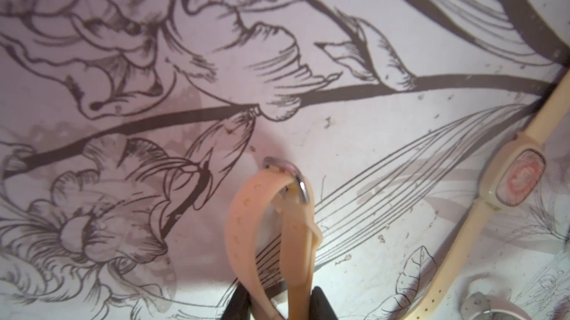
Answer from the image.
> Getting the looped cream watch seen at column 279, row 186 to the beige watch seen at column 512, row 175 means moving it which way on screen, right or left?
right
> Imagine the robot picked up the looped cream watch seen at column 279, row 186 and placed it at the beige watch seen at column 512, row 175. Would it have moved the object closer to the camera or farther from the camera?
farther
> In the image, which vertical direction moves the gripper away from the beige watch seen at column 512, row 175?
down
